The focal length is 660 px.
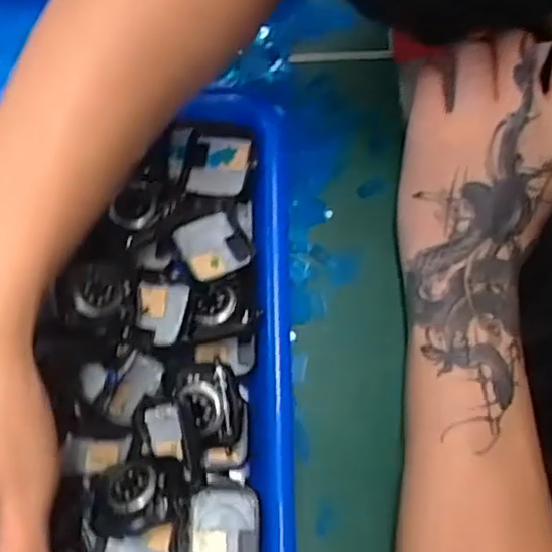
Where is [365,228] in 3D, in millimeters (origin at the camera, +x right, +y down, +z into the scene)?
(49, -26, 375)

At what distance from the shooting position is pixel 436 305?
1.047 feet

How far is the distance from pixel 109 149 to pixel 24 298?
68 millimetres

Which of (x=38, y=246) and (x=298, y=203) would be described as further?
(x=298, y=203)

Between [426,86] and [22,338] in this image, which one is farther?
[426,86]

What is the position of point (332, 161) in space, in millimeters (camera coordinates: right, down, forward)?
(32, -65, 386)

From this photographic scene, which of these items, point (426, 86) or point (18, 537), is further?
point (426, 86)

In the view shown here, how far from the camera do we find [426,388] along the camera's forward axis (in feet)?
1.024

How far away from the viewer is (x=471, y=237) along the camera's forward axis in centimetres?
32.8

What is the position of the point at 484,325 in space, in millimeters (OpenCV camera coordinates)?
(96, 24, 315)

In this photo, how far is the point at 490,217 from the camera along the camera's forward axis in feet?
1.059

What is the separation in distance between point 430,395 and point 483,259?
0.234 feet

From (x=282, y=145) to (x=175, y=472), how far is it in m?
0.192

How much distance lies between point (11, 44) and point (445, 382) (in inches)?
12.48

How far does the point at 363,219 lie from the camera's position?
0.376 meters

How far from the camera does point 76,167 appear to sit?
0.843 ft

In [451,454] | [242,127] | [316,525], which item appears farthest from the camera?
[242,127]

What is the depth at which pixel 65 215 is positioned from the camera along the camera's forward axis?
0.255 metres

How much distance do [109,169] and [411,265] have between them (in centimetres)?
15.9

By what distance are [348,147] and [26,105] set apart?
0.193 meters

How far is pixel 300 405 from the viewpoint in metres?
0.343

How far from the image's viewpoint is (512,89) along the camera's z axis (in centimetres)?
32.6

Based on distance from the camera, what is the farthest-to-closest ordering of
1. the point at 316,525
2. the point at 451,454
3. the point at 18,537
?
1. the point at 316,525
2. the point at 451,454
3. the point at 18,537
